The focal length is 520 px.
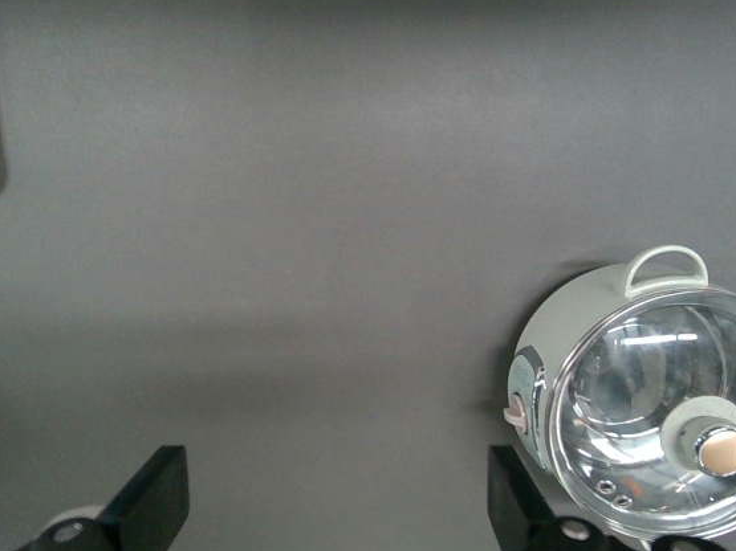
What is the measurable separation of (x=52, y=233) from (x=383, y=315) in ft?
1.248

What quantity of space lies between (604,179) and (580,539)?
51.6 cm

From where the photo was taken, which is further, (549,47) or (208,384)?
(208,384)

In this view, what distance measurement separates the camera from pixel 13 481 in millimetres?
620

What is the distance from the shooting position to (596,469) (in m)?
0.487

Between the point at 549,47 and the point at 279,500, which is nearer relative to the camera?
the point at 549,47

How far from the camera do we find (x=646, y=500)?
0.467 m

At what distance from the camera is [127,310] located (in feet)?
1.898

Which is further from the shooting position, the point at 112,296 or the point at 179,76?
the point at 112,296

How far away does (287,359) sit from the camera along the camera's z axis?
587mm

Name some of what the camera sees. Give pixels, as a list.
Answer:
- clear glass lid (670, 415)

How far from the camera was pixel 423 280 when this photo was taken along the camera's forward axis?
0.568 metres

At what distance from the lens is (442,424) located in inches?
23.62

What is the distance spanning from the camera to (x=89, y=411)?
0.602 m

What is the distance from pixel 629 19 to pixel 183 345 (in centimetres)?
58.6

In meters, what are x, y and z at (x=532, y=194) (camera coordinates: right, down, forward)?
(0.175, -0.087, 0.550)

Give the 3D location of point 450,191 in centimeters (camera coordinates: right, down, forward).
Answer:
(8.8, -9.0, 55.0)

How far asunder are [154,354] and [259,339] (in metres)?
0.124
